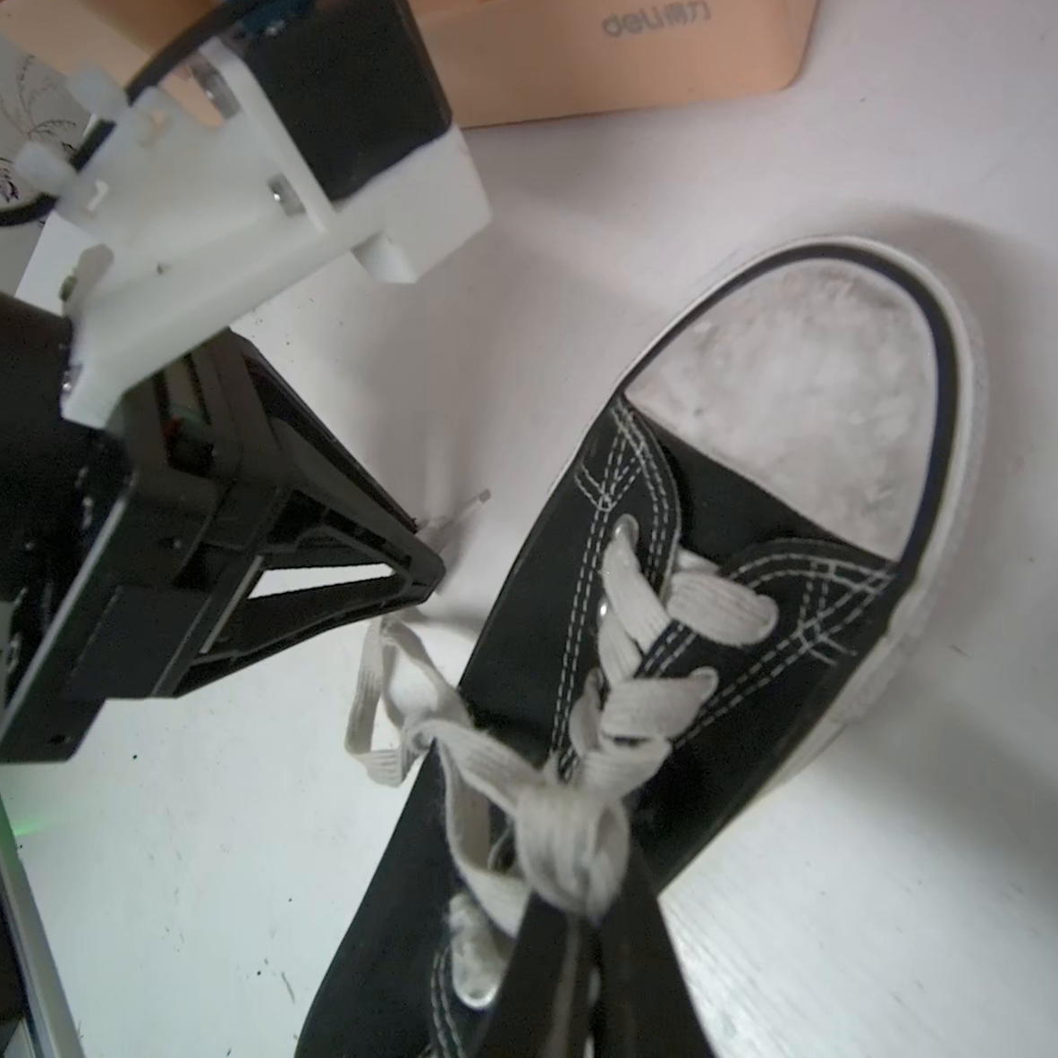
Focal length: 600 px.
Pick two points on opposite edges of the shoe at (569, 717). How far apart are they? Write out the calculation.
Real size ≈ 20.2 cm
Edge pixels: (338, 950), (964, 320)
Apparent size = √((964 − 338)² + (950 − 320)²) = 888 px
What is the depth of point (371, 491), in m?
0.187
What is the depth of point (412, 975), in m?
0.148
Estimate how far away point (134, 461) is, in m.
0.107
